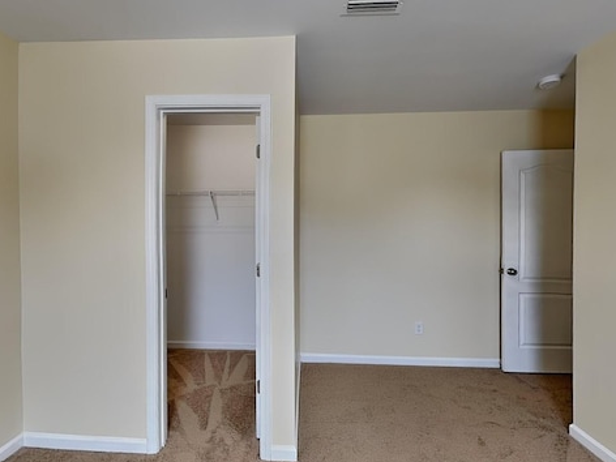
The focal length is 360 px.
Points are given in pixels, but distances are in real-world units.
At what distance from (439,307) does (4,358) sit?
10.9 feet

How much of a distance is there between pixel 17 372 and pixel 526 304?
3.88m

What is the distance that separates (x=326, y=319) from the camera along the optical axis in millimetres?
3504

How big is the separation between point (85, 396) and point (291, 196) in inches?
66.9

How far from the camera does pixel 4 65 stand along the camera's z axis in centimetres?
192

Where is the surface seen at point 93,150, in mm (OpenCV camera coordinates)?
(-1259, -469, 2029)

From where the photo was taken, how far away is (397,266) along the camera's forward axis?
11.4ft

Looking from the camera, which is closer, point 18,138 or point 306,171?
point 18,138

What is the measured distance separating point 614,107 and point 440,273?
71.6 inches

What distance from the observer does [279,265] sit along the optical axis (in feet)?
6.59

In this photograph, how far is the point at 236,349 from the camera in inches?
149

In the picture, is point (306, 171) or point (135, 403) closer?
point (135, 403)

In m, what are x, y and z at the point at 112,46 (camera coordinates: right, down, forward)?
(-1.13, -1.07, 2.01)

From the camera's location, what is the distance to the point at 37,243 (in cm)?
204

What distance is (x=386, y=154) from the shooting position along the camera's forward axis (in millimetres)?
3456

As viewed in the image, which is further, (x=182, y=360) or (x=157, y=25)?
(x=182, y=360)

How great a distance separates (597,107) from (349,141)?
1.83 meters

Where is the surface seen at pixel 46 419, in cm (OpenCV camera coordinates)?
(-157, 113, 207)

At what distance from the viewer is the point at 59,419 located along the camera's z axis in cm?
207

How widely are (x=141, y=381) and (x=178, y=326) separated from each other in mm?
1810

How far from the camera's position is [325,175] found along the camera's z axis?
11.5 feet
